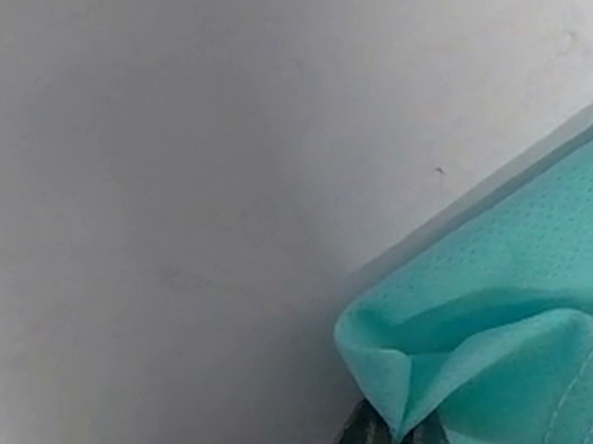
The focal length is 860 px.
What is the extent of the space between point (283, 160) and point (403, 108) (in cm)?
2.0

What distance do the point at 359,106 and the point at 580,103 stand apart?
0.039 meters

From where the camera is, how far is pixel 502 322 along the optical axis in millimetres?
145

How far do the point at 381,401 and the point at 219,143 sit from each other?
48 mm

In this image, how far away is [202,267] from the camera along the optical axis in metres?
0.130

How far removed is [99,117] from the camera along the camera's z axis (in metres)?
0.119

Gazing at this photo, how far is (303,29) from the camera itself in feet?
0.404

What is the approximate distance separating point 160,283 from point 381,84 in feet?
0.143

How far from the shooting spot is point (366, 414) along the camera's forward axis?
0.437ft

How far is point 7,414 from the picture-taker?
0.421 feet

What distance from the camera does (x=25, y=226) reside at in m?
0.121

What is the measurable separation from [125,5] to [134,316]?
0.043 m

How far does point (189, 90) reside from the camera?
122mm

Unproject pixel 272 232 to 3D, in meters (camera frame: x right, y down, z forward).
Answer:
(-0.003, 0.002, 0.132)

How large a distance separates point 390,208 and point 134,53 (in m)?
0.044

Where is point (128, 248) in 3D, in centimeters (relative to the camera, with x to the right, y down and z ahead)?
(-2.3, 0.4, 12.6)

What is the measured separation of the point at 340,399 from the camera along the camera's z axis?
5.69 inches

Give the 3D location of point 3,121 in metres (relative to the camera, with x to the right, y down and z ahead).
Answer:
(-0.036, -0.012, 0.116)
